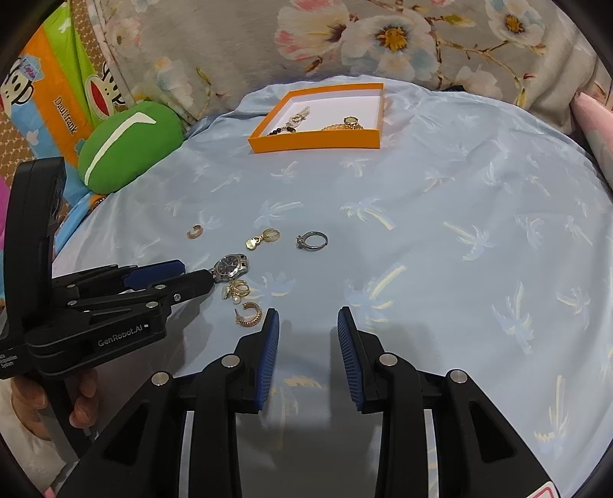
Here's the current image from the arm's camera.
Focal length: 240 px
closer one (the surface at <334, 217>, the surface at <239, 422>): The surface at <239, 422>.
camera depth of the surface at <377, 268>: 16.2 centimeters.
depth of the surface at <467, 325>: 11.7 centimeters.
